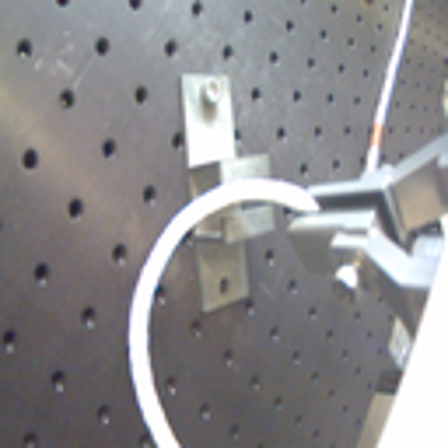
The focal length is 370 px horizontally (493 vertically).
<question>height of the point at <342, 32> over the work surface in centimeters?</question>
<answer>0</answer>
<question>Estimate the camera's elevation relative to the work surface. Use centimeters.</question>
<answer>15</answer>
